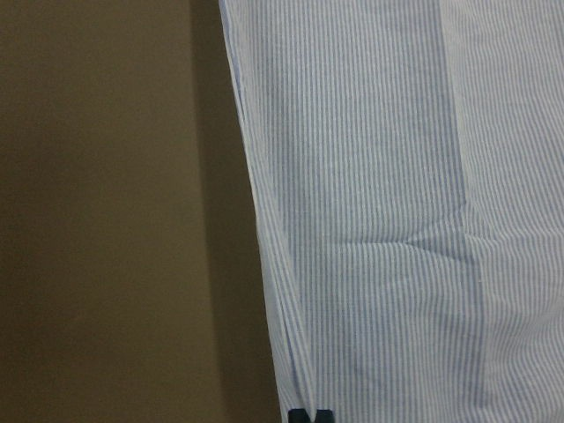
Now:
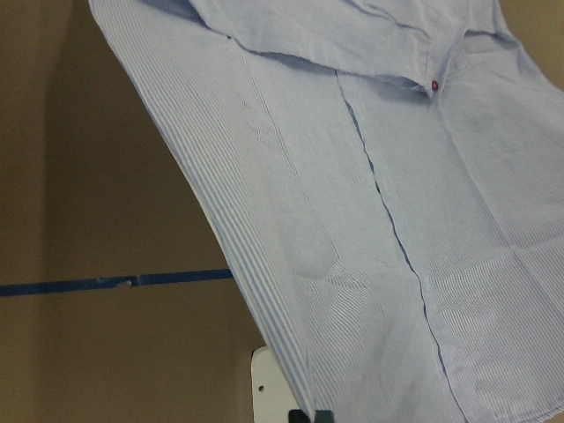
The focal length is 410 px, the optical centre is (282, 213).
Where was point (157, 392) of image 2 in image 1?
out of view
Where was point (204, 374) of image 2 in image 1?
out of view
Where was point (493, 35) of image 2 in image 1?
out of view
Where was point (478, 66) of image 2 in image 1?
out of view
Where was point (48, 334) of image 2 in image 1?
out of view
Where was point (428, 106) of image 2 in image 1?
out of view
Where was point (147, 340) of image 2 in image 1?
out of view
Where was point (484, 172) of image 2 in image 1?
out of view
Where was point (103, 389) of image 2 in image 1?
out of view
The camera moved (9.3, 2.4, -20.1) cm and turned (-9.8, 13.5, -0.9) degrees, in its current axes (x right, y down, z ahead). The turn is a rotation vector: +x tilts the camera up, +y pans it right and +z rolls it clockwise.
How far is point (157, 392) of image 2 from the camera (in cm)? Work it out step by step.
Same point in image 1: out of view, so can't triangulate
Depth: about 36.7 cm
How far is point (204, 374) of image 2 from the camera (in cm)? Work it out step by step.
Same point in image 1: out of view, so can't triangulate
Depth: about 38.1 cm
